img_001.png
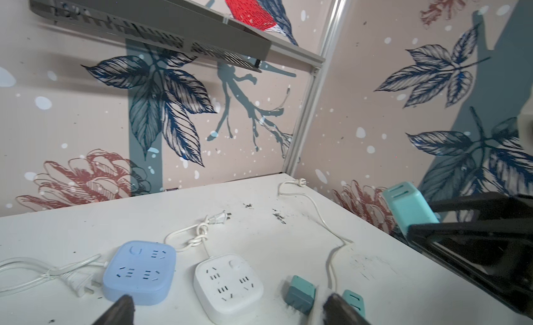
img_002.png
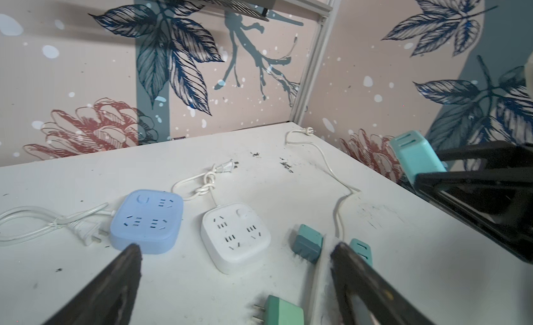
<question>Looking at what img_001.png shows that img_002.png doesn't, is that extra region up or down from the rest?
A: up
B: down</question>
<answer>A</answer>
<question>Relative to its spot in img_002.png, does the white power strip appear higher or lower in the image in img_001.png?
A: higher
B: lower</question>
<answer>B</answer>
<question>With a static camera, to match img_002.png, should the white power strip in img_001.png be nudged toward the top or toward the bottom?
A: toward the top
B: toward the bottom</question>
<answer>A</answer>
